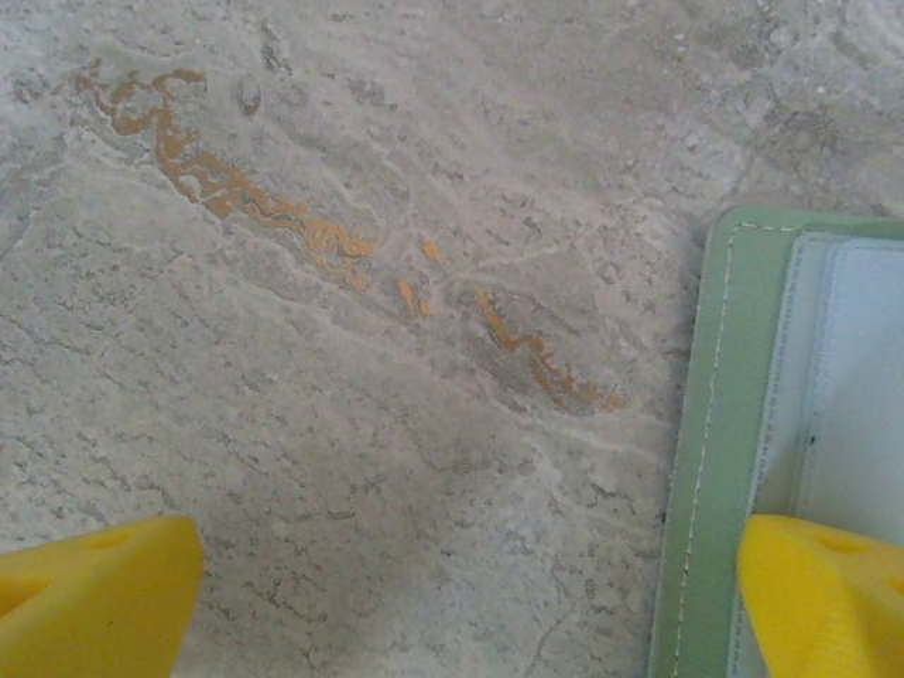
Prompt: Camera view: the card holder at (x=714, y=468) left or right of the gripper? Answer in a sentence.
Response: To grasp the card holder at (x=714, y=468), the jaws have to slide right.

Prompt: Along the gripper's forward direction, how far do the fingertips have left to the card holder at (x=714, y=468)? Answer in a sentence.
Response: Along where the gripper points, the separation between its tips and the card holder at (x=714, y=468) is 0.2 inches.

